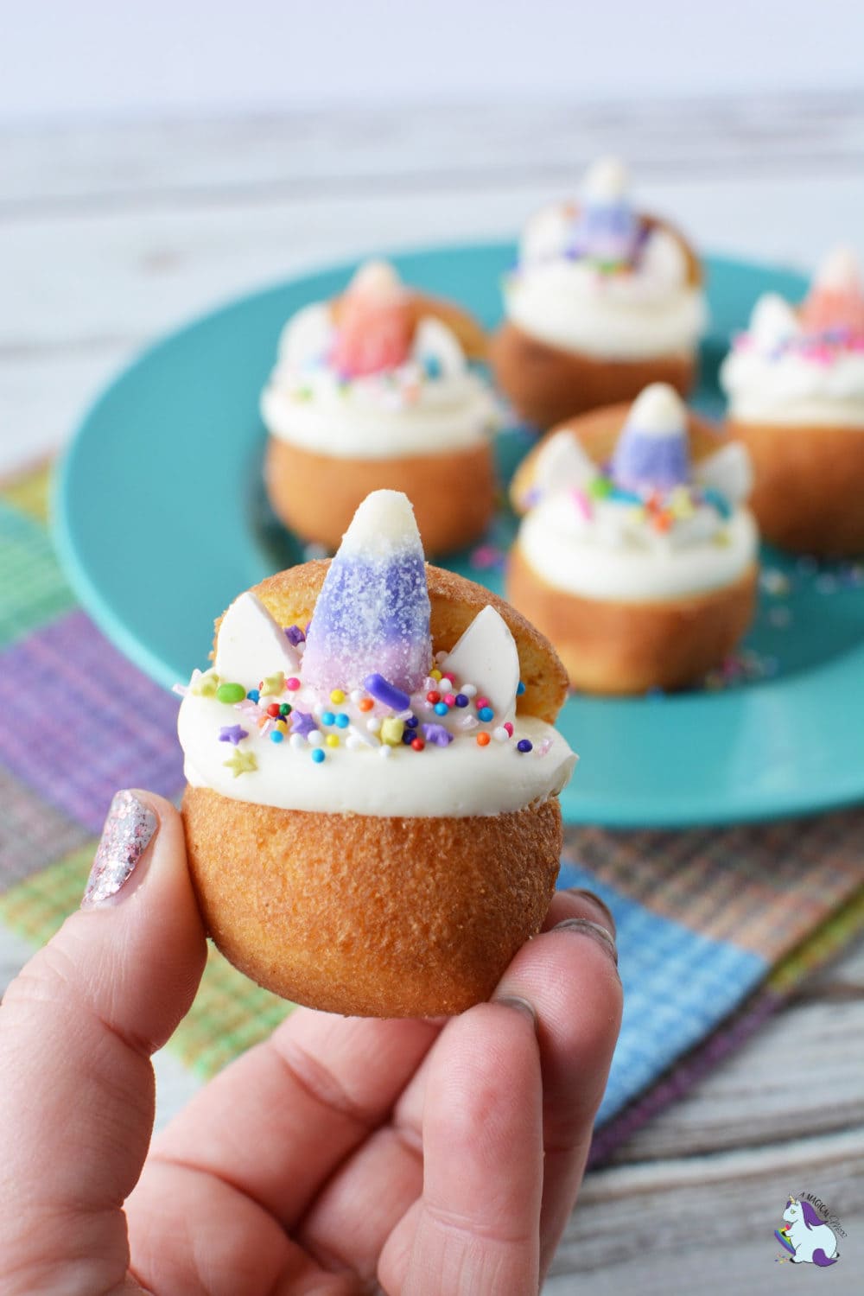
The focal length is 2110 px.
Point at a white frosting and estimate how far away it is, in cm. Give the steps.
Pixel: (368, 717)
Edges: (186, 694), (566, 744)
Size in the image = sqrt((566 - 186)^2 + (744 - 694)^2) = 383 px
True size: about 4.1 cm
Depth = focal length * true size / size in the image = 2110 * 4.1 / 383 = 22.6 cm
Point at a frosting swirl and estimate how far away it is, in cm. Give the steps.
Pixel: (376, 391)
Edges: (270, 381), (495, 404)
Size in the image = sqrt((495 - 270)^2 + (404 - 381)^2) = 226 px
True size: about 4.3 cm
Depth = focal length * true size / size in the image = 2110 * 4.3 / 226 = 40.1 cm
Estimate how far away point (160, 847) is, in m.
0.229
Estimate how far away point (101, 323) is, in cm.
54.2
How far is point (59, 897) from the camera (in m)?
0.318
